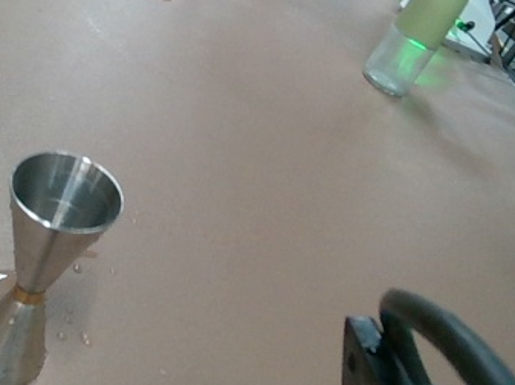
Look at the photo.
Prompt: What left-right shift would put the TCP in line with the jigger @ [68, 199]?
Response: left by 51 mm

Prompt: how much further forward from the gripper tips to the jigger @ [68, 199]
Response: approximately 101 mm

